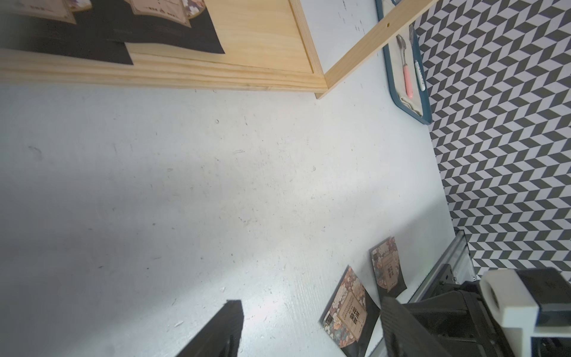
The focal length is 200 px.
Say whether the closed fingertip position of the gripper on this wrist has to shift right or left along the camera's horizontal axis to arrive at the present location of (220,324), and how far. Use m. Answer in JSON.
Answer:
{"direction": "left", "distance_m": 0.031}

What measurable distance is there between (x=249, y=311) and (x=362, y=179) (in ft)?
0.805

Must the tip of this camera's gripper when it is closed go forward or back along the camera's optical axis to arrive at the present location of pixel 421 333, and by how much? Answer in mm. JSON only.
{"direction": "back", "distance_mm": 26}

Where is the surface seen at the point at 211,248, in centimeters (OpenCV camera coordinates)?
(-7.8, 4.6, 17.0)

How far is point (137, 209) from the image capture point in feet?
0.473

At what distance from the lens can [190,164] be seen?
171 millimetres

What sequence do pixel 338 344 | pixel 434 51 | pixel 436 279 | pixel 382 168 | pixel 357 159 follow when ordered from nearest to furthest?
1. pixel 338 344
2. pixel 357 159
3. pixel 382 168
4. pixel 436 279
5. pixel 434 51

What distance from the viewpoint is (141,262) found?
14.0 cm

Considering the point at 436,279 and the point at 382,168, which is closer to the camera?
the point at 382,168

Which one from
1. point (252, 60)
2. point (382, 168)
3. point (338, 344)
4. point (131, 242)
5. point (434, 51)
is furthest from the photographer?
point (434, 51)

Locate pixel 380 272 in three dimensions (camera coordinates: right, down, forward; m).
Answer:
(0.121, 0.118, 0.314)

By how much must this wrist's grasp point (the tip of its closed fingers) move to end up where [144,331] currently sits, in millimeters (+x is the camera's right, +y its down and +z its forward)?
(-108, 39, 40)

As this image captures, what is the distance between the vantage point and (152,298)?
0.462 ft

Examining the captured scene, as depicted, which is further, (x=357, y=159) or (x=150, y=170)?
(x=357, y=159)

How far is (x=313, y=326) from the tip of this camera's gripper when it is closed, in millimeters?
156

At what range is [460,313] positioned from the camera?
0.197 metres

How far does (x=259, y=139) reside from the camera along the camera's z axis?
0.219 metres

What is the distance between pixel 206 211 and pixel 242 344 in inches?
4.40

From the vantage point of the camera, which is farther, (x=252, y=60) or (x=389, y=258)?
(x=389, y=258)

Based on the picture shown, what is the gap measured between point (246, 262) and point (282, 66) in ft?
0.681

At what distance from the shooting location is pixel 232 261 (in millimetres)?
179

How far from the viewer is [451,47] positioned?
1.923ft

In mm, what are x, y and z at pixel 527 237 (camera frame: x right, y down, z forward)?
(612, 114, 540)

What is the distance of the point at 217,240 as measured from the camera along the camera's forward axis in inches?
6.86

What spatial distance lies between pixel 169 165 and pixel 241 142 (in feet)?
0.224

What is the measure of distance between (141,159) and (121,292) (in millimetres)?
87

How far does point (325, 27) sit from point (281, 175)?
0.277m
